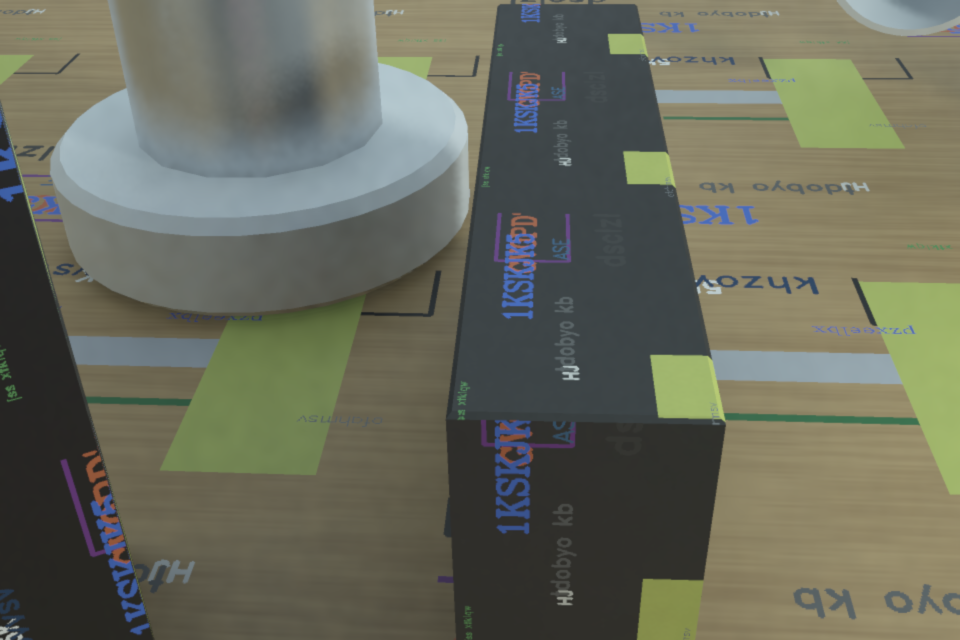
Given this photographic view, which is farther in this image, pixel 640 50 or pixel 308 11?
pixel 308 11

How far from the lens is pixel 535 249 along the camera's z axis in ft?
0.588

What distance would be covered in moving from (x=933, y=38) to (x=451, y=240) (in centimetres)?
30.2

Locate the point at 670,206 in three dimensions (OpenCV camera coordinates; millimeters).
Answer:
(34, -20, 191)

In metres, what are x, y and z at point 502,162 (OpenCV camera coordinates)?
(0.004, -0.031, 0.207)

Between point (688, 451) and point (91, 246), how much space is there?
246 millimetres

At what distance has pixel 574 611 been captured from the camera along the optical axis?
164 millimetres

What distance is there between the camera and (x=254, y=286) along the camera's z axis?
323mm

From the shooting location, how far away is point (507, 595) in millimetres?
163

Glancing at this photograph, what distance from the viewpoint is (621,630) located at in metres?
0.166

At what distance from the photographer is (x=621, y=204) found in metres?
0.192

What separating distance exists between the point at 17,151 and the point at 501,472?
0.357 m

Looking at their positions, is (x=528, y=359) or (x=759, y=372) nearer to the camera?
(x=528, y=359)

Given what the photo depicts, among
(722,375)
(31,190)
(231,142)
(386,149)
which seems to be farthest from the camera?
(31,190)

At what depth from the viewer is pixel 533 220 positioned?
188 mm

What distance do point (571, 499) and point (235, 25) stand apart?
0.209m

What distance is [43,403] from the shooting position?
145 mm

